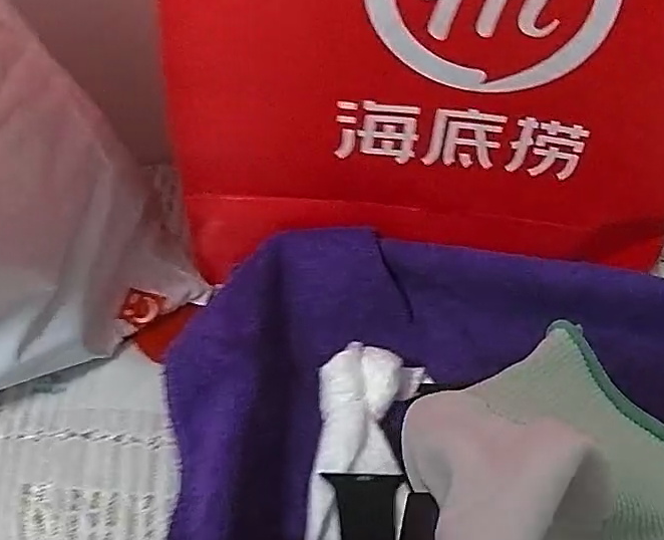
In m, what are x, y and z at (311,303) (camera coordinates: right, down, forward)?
(-0.009, 0.014, 0.255)

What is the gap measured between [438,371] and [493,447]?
0.151 m

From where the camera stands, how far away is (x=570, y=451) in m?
0.099

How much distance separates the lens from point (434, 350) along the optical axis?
0.859ft

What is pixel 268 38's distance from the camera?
0.669ft

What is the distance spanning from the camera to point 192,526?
0.590 ft

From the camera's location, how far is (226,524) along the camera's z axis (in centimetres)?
17.9

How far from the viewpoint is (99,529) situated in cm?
21.0

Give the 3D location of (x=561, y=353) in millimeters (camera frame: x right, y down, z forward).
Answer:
(65, 23, 166)

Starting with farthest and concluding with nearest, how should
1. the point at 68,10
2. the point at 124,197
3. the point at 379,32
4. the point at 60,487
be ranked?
the point at 68,10 > the point at 124,197 > the point at 60,487 > the point at 379,32

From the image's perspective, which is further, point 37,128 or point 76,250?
point 76,250

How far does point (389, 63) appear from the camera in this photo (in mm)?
207

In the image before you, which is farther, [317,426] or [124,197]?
[124,197]

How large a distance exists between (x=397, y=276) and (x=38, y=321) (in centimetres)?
15.2

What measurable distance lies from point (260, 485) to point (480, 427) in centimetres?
11.1

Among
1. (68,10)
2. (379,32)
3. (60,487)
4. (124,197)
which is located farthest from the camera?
(68,10)

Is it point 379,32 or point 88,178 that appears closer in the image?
point 379,32

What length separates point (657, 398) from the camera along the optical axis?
252 millimetres

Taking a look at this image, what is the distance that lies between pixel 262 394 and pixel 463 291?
0.102m

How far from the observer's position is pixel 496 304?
268mm

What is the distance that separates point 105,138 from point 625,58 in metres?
0.202

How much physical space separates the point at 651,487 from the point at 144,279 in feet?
0.750

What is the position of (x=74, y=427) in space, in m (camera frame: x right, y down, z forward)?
(-0.111, 0.061, 0.239)
